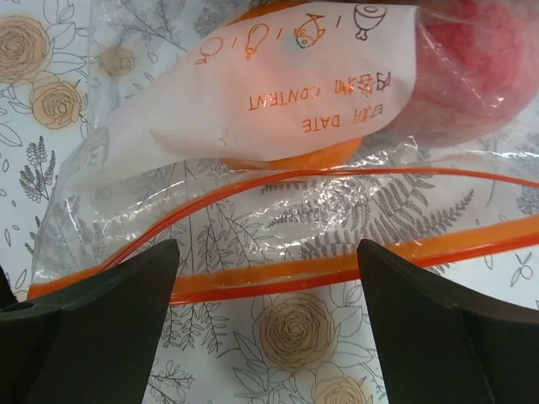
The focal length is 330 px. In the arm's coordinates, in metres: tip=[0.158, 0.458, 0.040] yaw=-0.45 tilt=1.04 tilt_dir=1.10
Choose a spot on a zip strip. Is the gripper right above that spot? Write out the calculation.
Zip strip: at (279, 273)
Going straight down, the gripper lands at: (266, 249)
Offset right in the picture ≈ 0.007 m
Offset up in the picture ≈ -0.011 m
Picture right, in the arm's axes = (cos(yaw), sin(yaw)) = (cos(-0.45), sin(-0.45)) = (0.900, -0.435)
Picture up, in the arm's axes = (-sin(yaw), cos(yaw)) = (0.435, 0.900)
Move = offset right * picture right + offset up * picture up = 0.007 * (0.900, -0.435) + (-0.011) * (0.435, 0.900) = (0.002, -0.013) m
Goal = tip + move = (0.158, 0.458) + (0.002, -0.013) = (0.160, 0.445) m
Length of the move = sqrt(0.002^2 + (-0.013)^2) = 0.013 m
Lined up (within 0.02 m)? 0.013 < 0.02, so yes
